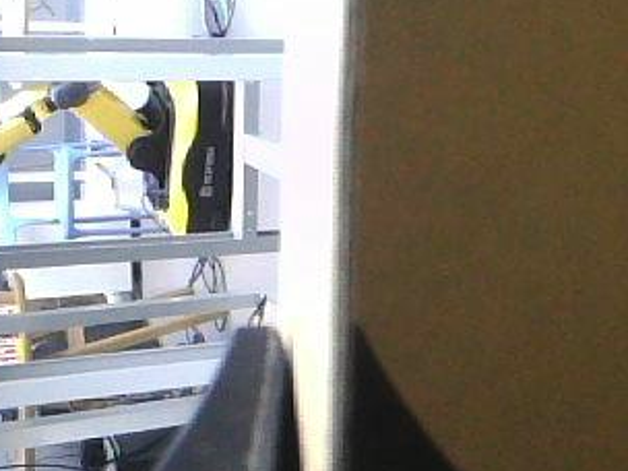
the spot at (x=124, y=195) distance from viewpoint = 4321 millimetres.
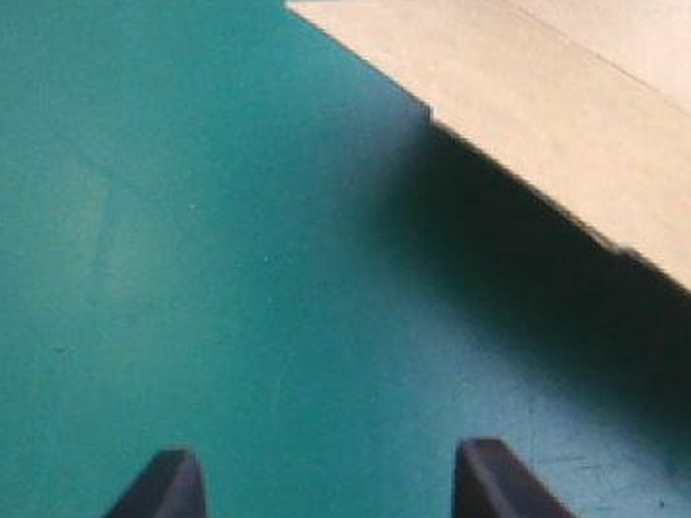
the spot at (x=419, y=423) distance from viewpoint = 280 millimetres.
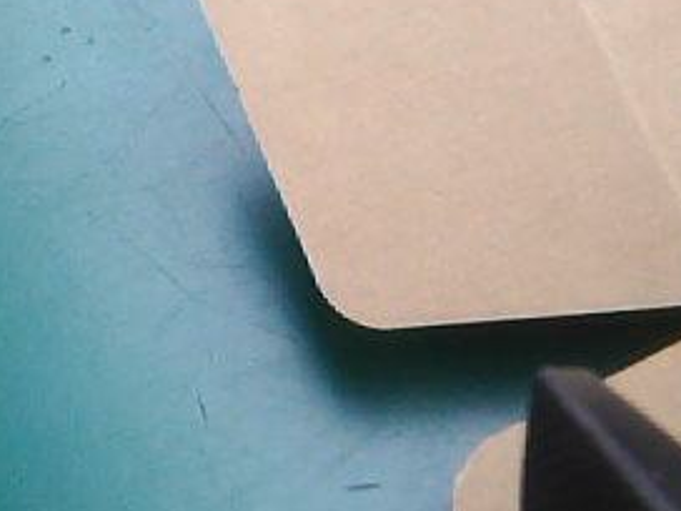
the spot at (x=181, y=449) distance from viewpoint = 360 millimetres.
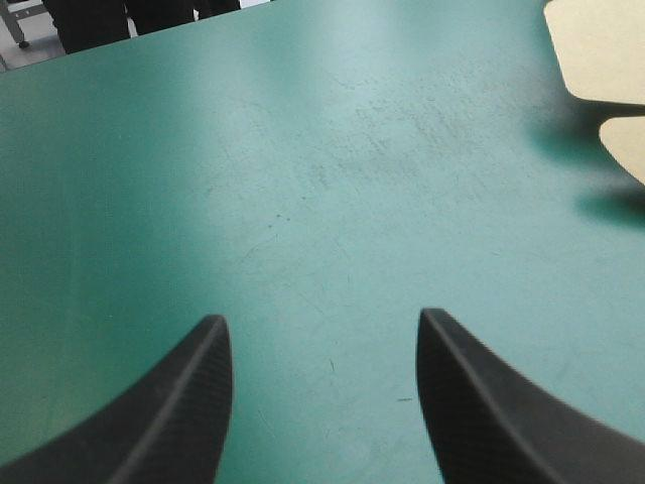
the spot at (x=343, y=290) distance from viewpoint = 370 millimetres.
